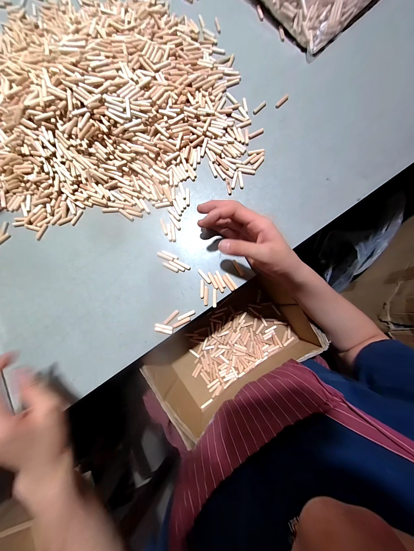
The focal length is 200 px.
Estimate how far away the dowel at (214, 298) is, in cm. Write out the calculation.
Opposite edges: (214, 288), (214, 308)
True size ≈ 3.2 cm
Size in pixels = 308 − 288 = 20 px
Distance = focal length × true size / size in pixels = 200 × 3.2 / 20 = 32.0 cm
